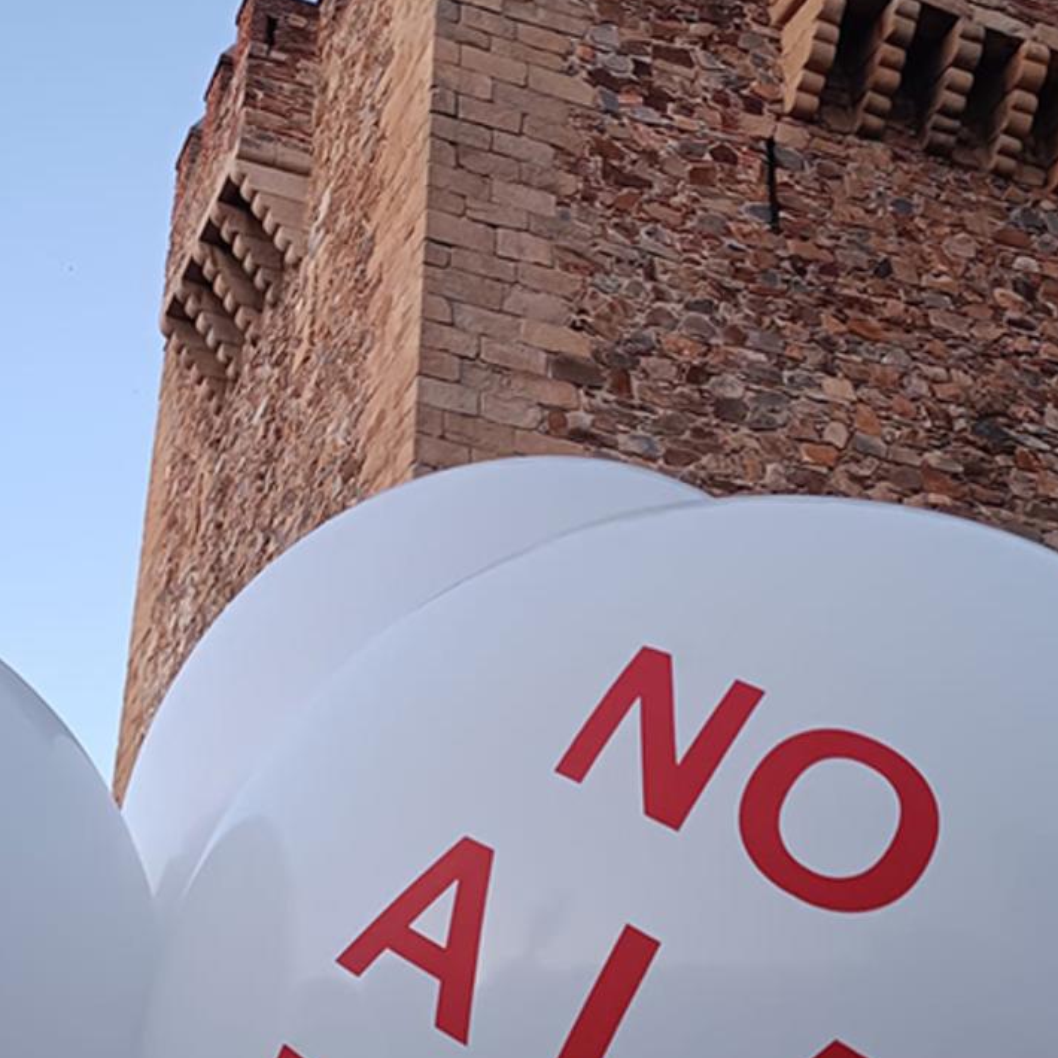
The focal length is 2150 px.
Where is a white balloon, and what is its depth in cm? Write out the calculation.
Pixel: (341, 620)
Edge pixels: (127, 793), (610, 459)
Size in pixels = sqrt((610 - 127)^2 + (793 - 459)^2) = 587 px
Real size ≈ 44.0 cm
Depth = focal length * real size / size in pixels = 2150 * 44.0 / 587 = 161.2 cm
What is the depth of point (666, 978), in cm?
97.1
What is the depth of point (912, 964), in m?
0.97
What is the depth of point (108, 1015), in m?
1.19
